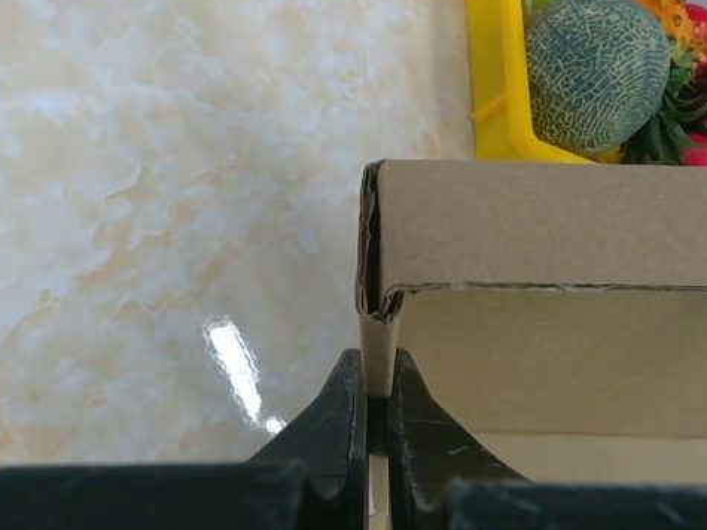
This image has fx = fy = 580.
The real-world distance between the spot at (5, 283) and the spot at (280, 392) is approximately fourteen centimetres.
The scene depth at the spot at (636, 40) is thirty-nine centimetres.
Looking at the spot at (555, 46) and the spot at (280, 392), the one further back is the spot at (555, 46).
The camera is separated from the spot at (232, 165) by thirty-four centimetres.
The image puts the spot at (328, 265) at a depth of thirty-six centimetres.
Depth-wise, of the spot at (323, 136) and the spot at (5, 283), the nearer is the spot at (5, 283).
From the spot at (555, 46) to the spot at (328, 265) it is twenty-two centimetres.
